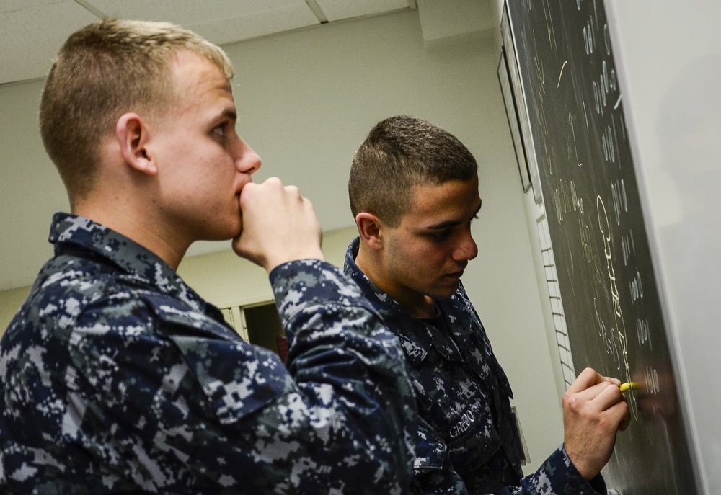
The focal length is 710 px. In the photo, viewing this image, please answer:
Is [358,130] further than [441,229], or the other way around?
[358,130]

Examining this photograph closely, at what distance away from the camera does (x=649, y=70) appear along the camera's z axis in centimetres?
72

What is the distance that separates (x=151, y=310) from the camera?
72 cm

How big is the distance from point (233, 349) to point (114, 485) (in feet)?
0.59

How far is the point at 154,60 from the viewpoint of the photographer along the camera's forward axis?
83 cm

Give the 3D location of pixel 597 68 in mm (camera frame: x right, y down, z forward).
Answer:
(297, -225, 894)

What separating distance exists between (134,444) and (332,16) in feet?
12.0

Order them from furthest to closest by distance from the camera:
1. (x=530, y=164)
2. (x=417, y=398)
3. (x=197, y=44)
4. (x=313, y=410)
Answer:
(x=530, y=164), (x=417, y=398), (x=197, y=44), (x=313, y=410)

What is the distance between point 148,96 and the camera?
32.0 inches

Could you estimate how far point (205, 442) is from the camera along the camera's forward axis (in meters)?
0.69

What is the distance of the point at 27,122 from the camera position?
14.3 ft

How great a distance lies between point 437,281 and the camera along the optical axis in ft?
4.66

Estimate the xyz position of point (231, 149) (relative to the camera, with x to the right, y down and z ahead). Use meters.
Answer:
(-0.15, -0.12, 0.86)

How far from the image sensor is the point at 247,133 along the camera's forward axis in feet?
13.9

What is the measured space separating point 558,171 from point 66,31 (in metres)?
3.07

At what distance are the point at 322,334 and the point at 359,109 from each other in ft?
11.5

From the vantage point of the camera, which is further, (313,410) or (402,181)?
(402,181)

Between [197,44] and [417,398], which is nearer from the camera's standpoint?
[197,44]

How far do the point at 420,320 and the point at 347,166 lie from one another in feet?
9.17

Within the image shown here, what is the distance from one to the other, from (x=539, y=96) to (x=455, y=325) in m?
0.52

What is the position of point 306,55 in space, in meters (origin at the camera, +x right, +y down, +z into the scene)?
(-0.32, -1.13, 4.19)

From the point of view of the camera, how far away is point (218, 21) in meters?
3.88

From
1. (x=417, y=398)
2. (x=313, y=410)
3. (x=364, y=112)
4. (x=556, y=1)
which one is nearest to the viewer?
(x=313, y=410)
